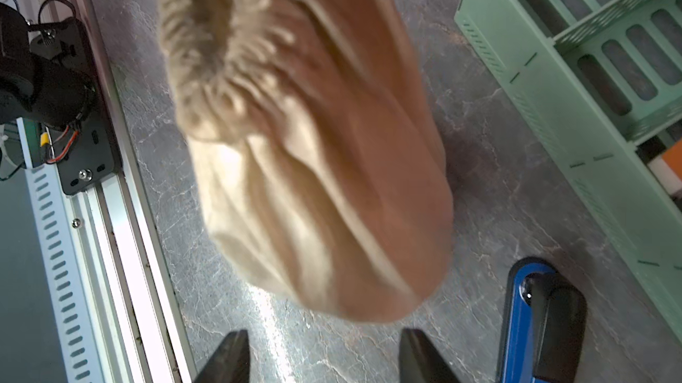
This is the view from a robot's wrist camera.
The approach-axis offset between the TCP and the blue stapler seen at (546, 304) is 4.4 inches.
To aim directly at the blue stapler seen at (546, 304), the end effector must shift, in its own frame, down.
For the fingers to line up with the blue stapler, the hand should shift 6.2 inches right.
